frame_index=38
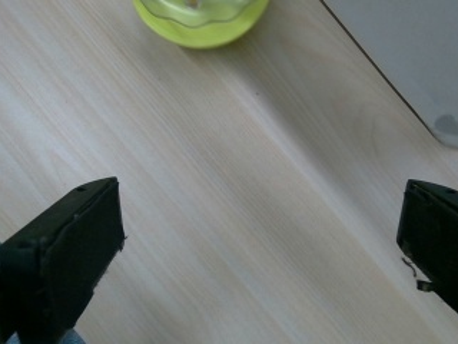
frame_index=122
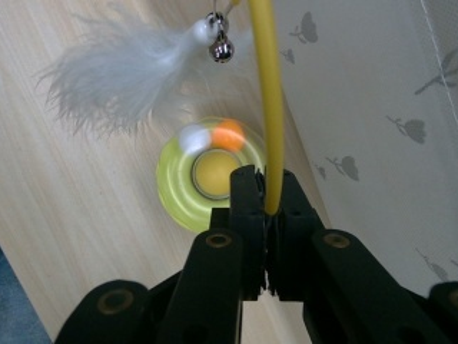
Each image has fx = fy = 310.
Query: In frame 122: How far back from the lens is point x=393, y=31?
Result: 130 mm
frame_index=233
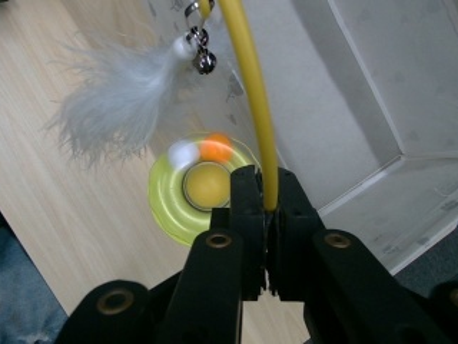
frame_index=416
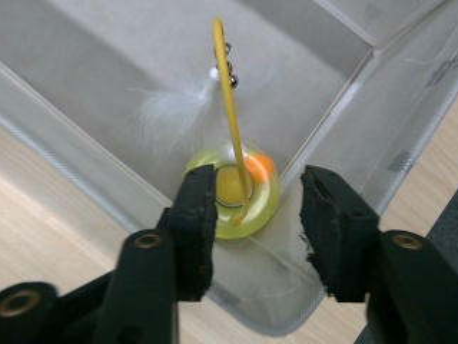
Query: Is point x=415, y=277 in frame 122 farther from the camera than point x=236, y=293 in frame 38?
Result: No
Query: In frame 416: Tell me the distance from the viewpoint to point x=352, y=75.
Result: 332 mm
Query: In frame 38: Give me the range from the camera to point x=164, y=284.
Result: 213 mm
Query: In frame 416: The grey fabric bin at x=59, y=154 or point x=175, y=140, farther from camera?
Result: Point x=175, y=140
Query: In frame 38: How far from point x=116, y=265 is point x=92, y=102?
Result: 113 mm
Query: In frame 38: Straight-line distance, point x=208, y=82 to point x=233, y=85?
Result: 18 mm
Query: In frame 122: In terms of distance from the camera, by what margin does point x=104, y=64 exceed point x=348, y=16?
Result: 109 mm
